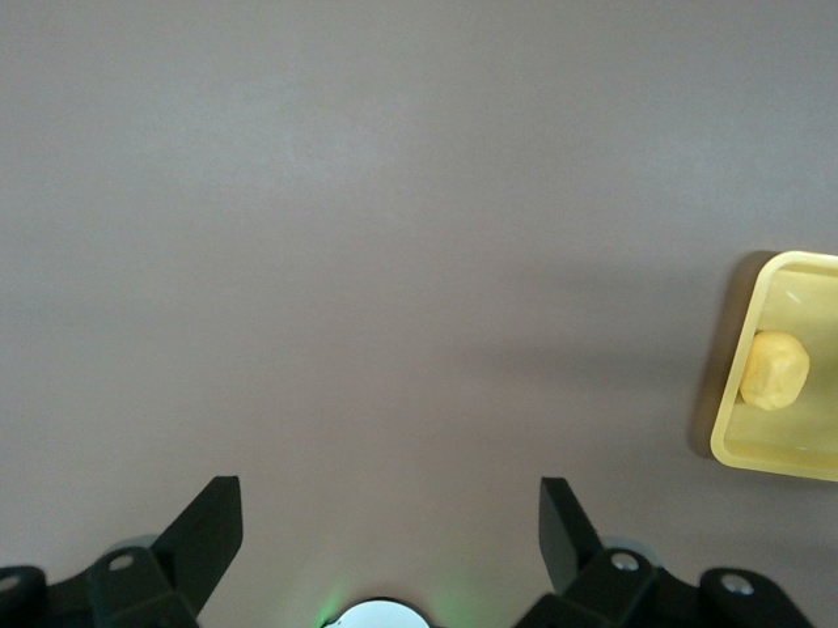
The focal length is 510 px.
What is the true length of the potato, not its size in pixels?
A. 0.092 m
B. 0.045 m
A
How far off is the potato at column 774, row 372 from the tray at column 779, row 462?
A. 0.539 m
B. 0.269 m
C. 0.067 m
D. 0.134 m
D
